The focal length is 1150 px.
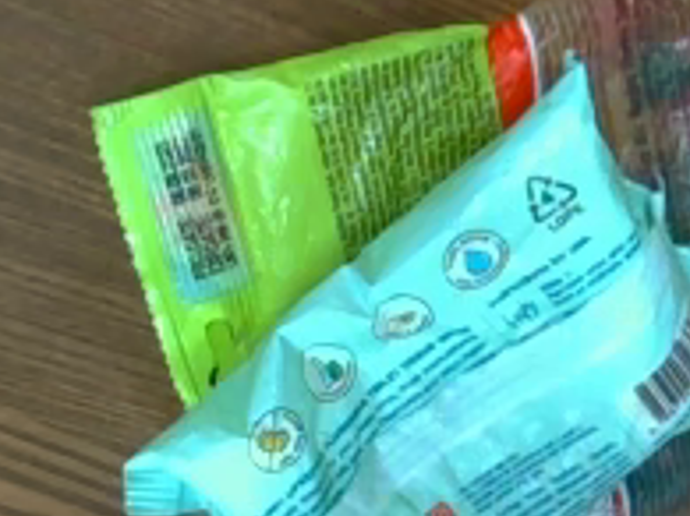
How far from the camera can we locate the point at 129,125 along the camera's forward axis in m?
0.230

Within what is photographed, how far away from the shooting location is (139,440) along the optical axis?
0.836 feet

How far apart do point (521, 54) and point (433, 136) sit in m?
0.023

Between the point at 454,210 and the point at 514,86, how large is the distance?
0.034 meters

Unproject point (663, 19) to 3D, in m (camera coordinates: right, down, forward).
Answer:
(0.063, -0.048, 0.246)

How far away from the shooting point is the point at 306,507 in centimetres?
22.8

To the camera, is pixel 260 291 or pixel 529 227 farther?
pixel 260 291

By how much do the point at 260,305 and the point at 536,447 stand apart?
0.064m

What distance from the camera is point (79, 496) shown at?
25.4 cm

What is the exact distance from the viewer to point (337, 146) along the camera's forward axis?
0.239 metres

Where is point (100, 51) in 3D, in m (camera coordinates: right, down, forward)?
(-0.050, -0.042, 0.231)

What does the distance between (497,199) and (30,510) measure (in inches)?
4.84

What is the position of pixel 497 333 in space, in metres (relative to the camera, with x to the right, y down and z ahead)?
(0.029, 0.015, 0.232)

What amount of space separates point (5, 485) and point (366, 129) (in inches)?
4.37

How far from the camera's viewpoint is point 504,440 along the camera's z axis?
241 mm

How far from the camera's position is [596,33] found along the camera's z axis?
0.799ft

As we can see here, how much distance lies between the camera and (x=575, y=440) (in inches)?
9.50

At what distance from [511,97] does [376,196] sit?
0.033 m

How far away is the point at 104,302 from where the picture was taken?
0.802ft
